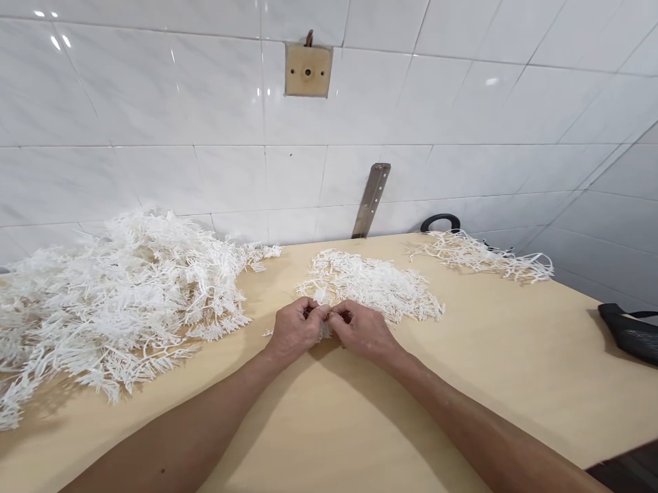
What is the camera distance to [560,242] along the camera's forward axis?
54.78 inches

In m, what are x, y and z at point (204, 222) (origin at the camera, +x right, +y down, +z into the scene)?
(-0.323, -0.085, 0.514)

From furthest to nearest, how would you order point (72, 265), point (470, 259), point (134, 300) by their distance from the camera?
1. point (470, 259)
2. point (72, 265)
3. point (134, 300)

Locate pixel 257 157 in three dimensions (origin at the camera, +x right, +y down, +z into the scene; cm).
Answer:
(-16.2, -26.7, 47.0)

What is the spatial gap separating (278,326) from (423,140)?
687 mm

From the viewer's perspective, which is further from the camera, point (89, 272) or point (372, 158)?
point (372, 158)

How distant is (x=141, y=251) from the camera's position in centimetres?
37.2

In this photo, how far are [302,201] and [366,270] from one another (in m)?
0.292

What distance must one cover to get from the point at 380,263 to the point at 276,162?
0.425 m

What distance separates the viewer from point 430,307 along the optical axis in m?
0.504

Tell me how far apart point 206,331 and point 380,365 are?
28.0cm

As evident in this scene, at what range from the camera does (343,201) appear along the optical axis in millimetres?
654

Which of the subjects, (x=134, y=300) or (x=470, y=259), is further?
(x=470, y=259)

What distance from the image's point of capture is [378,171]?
0.618 meters

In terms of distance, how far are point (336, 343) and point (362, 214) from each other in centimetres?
48.9

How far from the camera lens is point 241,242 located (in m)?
0.592

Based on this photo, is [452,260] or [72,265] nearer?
[72,265]

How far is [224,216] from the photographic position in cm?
53.1

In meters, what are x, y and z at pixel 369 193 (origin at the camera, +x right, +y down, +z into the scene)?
(0.108, -0.202, 0.662)

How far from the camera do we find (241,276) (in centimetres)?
50.4

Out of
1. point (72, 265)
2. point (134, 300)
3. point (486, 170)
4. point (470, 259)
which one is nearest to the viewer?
point (134, 300)

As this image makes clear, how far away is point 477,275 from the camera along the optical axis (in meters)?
0.653

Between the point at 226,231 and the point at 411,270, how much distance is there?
50.3cm
